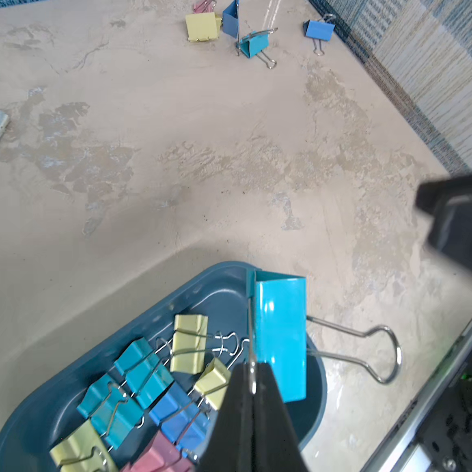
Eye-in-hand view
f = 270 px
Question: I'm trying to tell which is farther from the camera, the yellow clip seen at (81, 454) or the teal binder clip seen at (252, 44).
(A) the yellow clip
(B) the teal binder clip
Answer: (B)

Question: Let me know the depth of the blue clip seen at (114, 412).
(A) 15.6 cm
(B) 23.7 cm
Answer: (B)

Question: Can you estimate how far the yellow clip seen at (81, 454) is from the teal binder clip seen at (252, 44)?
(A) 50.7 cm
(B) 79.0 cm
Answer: (A)

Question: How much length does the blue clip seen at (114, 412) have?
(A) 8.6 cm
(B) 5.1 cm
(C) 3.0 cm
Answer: (B)

